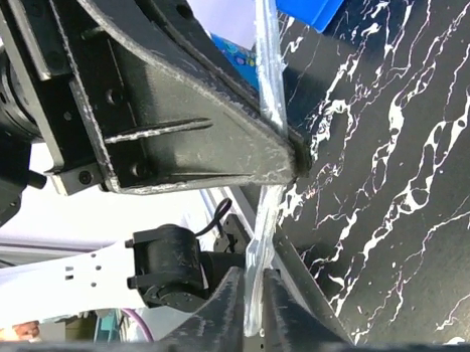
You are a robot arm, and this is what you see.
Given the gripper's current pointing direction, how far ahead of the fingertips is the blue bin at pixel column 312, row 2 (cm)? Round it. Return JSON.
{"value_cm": 36}
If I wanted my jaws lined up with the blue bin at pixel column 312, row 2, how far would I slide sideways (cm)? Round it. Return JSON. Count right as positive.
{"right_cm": 6}
